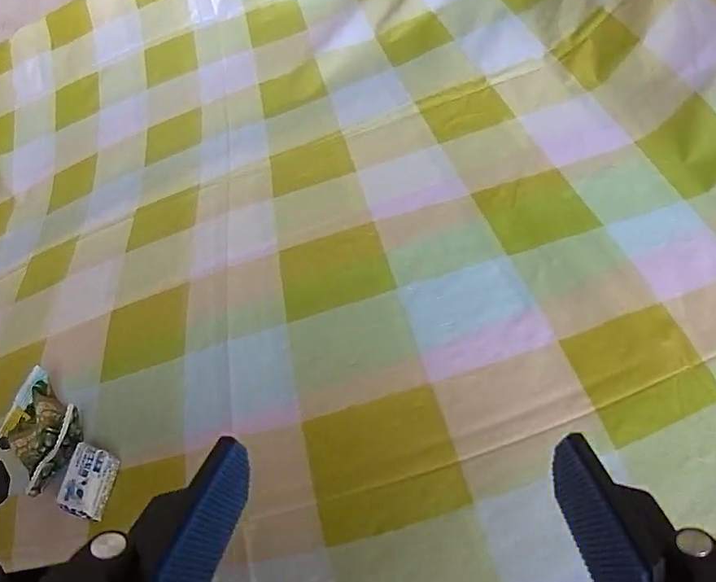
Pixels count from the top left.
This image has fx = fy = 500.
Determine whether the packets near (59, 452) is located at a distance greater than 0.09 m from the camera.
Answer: yes
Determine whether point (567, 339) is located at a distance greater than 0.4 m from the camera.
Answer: no
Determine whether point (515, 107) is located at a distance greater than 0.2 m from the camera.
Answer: yes
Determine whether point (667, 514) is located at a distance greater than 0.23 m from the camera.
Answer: no
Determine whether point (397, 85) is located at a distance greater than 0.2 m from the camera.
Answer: yes
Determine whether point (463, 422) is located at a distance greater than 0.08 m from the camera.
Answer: yes
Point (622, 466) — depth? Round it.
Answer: 0.16 m
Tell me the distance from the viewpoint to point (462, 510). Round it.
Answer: 0.16 m
